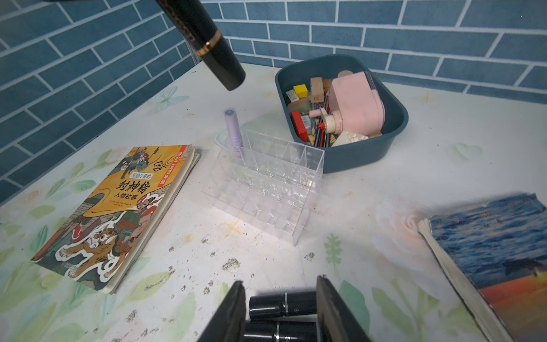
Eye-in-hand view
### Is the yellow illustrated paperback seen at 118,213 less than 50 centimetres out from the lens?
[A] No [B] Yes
[B]

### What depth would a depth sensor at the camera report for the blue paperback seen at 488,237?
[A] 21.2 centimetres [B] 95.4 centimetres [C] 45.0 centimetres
[A]

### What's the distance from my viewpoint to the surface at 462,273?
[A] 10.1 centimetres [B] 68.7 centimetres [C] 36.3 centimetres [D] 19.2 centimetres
[D]

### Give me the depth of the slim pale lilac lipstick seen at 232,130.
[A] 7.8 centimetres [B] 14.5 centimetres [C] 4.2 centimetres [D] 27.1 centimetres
[D]

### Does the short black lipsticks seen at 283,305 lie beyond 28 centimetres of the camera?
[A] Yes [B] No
[B]

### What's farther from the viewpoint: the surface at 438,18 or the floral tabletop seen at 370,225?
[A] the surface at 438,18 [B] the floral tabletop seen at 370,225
[A]

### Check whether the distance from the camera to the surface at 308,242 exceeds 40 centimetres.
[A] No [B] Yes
[A]

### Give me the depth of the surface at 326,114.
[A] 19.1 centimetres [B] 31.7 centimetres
[B]

